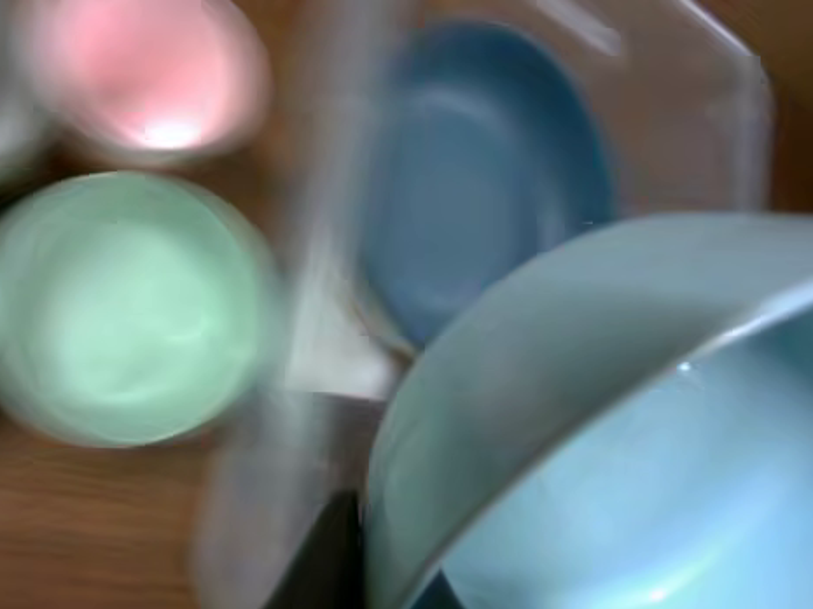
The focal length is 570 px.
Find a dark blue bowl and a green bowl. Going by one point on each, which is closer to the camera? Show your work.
Dark blue bowl: at (486, 189), depth ≈ 38.2 cm
Green bowl: at (121, 259), depth ≈ 28.6 cm
Depths: 28.6 < 38.2
Closer: green bowl
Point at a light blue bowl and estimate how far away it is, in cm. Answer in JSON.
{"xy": [651, 464], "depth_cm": 11.8}
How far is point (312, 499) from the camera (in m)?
0.325
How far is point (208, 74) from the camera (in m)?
0.243
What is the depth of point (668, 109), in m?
0.387
